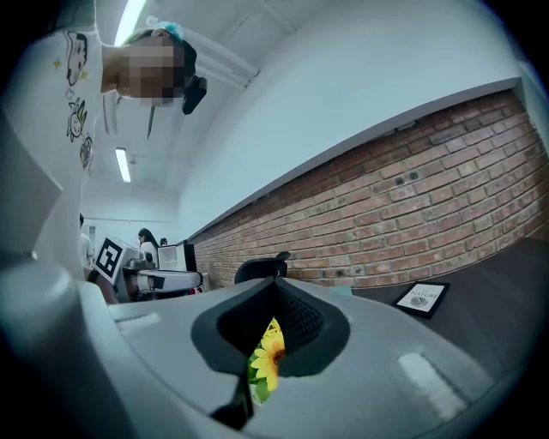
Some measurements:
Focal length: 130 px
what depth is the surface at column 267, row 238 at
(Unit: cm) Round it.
95
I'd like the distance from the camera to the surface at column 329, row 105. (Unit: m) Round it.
0.51
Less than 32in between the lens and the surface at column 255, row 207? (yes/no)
no
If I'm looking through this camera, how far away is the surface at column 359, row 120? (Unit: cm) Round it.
42
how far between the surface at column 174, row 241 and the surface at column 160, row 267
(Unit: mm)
1954
